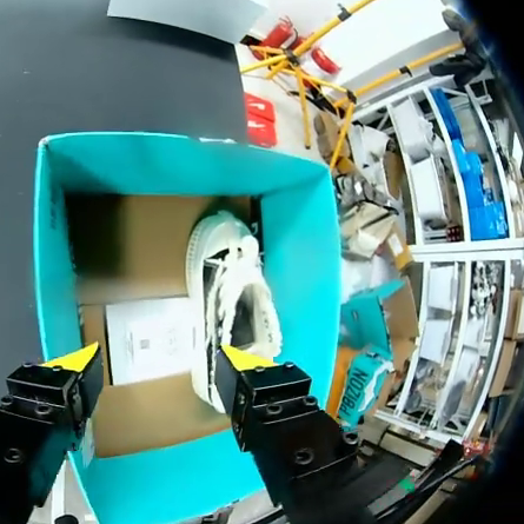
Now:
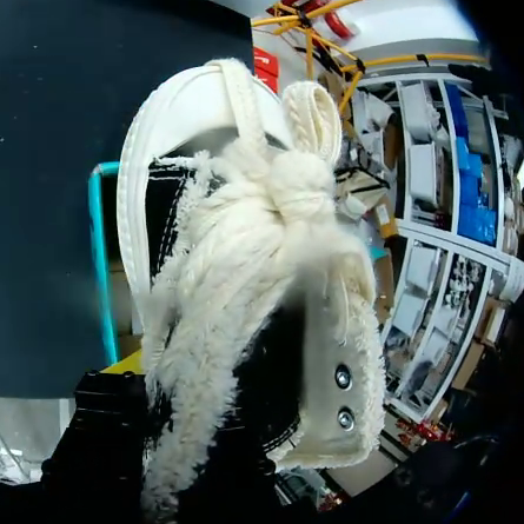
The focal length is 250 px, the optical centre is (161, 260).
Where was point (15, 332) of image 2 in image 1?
out of view
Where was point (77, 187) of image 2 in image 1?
hidden
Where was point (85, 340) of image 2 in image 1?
hidden
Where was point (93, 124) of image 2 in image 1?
hidden
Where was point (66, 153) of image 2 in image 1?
hidden
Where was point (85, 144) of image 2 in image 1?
hidden
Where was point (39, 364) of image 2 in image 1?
hidden
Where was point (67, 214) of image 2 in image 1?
hidden
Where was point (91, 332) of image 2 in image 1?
hidden
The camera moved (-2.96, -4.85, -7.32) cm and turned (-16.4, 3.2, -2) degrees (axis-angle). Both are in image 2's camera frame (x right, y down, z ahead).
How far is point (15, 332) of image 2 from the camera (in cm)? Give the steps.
Match in image 1: out of view, so can't triangulate
Estimated depth ≈ 35.0 cm
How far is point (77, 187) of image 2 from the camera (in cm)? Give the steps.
Match in image 1: hidden, so can't triangulate
Estimated depth ≈ 32.8 cm
